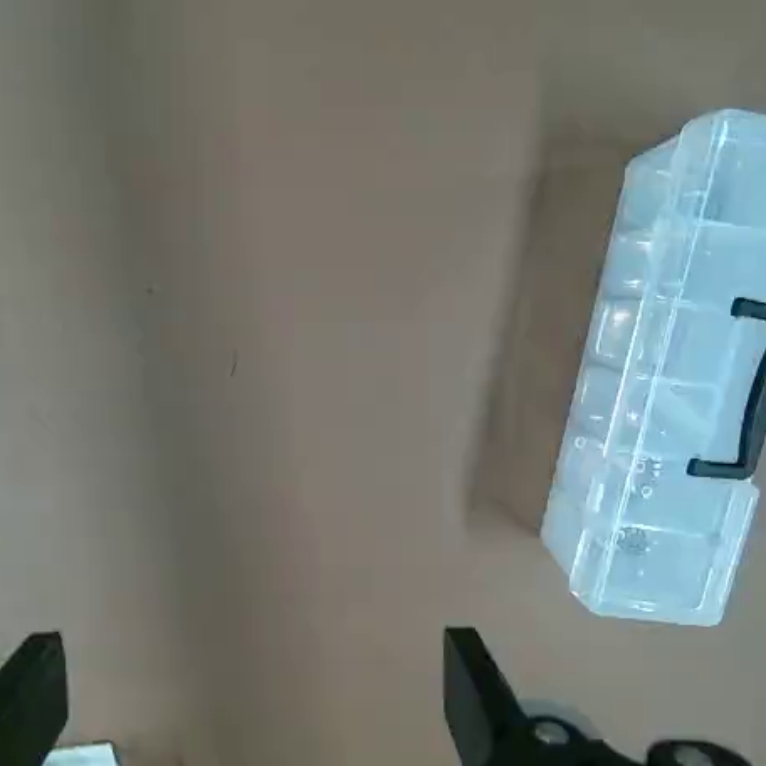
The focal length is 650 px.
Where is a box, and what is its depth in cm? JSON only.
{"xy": [687, 370], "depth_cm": 48.3}
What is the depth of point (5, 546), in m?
0.622
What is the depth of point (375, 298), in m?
0.566
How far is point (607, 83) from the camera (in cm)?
52.7
